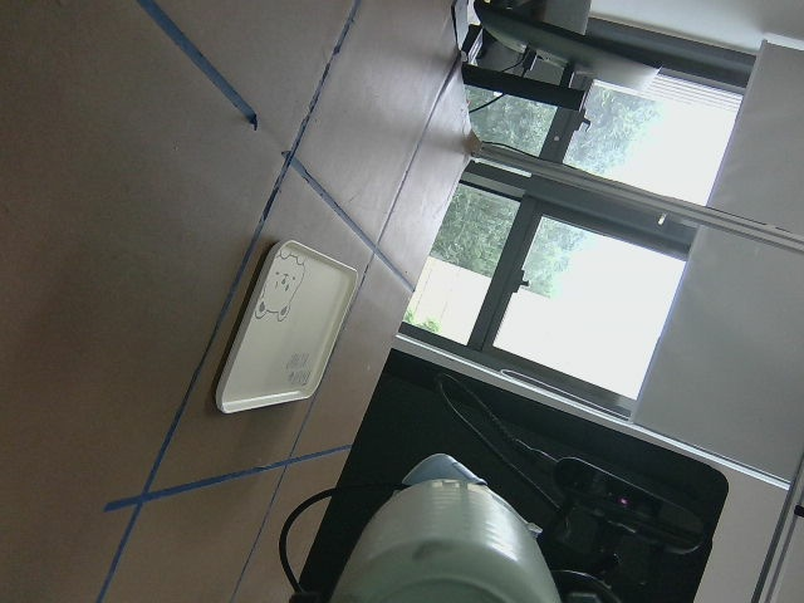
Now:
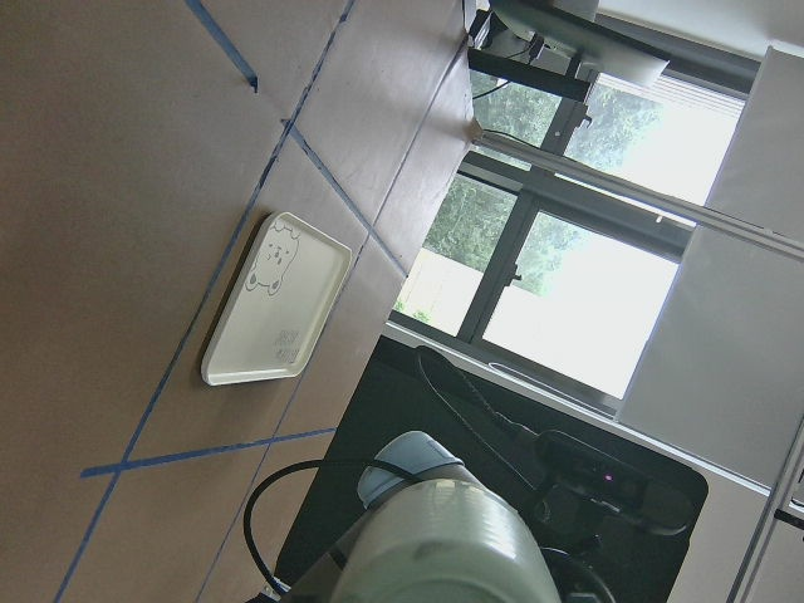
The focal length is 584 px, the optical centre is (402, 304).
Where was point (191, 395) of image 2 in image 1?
[207, 423]
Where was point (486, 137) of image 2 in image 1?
[485, 149]
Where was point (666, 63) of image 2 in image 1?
[658, 69]
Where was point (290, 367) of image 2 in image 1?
[303, 389]
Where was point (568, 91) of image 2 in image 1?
[562, 100]
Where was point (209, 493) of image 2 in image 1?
[229, 517]
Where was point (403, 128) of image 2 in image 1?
[402, 148]
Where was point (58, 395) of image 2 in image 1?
[80, 433]
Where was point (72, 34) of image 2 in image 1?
[79, 93]
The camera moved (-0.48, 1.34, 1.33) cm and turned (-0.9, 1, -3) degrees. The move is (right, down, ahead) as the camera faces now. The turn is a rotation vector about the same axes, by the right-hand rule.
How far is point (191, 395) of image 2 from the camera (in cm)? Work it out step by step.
Same point in image 1: (207, 423)
Lens distortion: small
Without the rotation = (207, 423) rotated by (0.9, -1, 3) degrees = (190, 404)
Disparity in y = 404 - 395 = 9 px, too small to triangulate
Depth ~ 66.9 cm
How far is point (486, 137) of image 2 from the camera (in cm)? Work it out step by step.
Same point in image 1: (485, 149)
Lens distortion: small
Without the rotation = (485, 149) rotated by (0.9, -1, 3) degrees = (483, 144)
Disparity in y = 144 - 137 = 7 px, too small to triangulate
Depth ~ 141.6 cm
